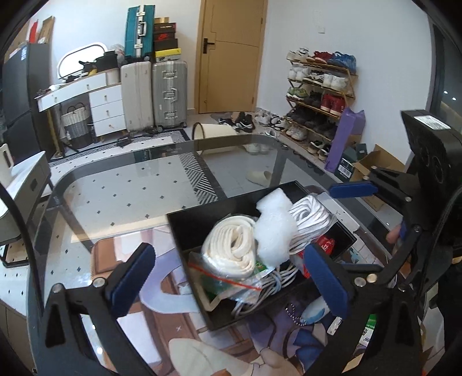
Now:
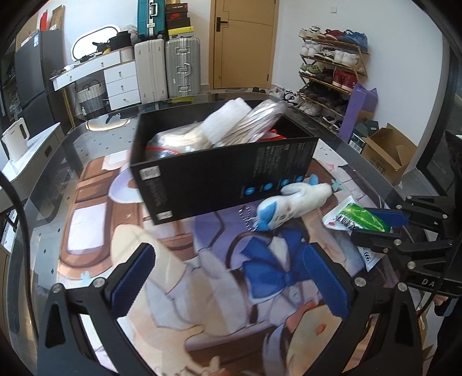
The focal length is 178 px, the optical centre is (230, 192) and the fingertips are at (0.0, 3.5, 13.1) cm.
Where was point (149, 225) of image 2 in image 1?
[206, 337]
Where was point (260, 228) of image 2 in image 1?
[307, 324]
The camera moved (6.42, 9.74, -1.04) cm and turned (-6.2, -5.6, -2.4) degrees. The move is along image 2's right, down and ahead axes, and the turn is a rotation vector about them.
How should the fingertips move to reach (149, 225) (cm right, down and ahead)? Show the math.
In image 1: (206, 337)
Lens distortion: too large to triangulate
Depth by eye ≈ 16.1 cm
Right of the camera ≈ -8.0 cm
Down from the camera ≈ 3.3 cm
Offset = (right, down, depth) − fingertips = (-8.0, 3.3, 16.1) − (0.0, 3.5, 13.1) = (-8.0, -0.2, 3.0) cm
Would closing now pinch that exact spot? no
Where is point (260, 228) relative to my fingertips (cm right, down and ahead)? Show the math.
In image 1: (307, 324)
Lens distortion: too large to triangulate
Depth by eye ≈ 15.5 cm
Right of the camera ≈ 2.7 cm
Down from the camera ≈ 3.3 cm
Offset = (right, down, depth) − fingertips = (2.7, 3.3, 15.5) − (0.0, 3.5, 13.1) = (2.7, -0.2, 2.4) cm
Would closing now pinch that exact spot? no
